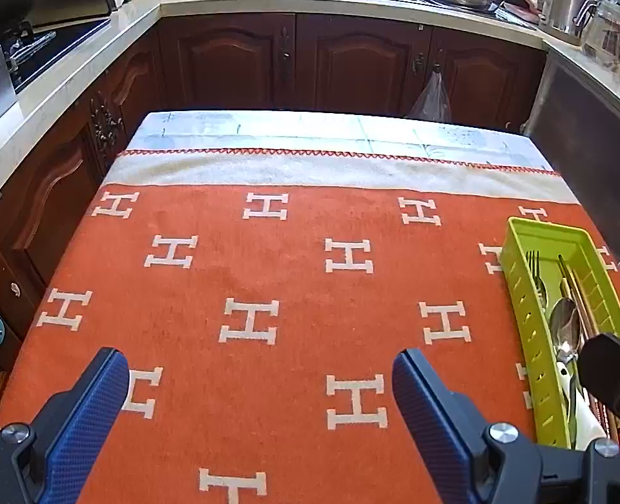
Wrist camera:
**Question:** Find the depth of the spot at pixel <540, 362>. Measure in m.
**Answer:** 0.332 m

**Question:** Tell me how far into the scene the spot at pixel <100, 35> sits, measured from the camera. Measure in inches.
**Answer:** 30.2 in

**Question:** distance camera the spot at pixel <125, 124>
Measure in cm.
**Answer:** 87.1 cm

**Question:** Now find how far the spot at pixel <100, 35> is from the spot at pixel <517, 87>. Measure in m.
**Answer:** 1.307 m

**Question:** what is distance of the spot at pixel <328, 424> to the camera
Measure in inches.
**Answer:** 12.5 in

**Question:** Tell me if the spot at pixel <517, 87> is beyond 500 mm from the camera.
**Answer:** Yes

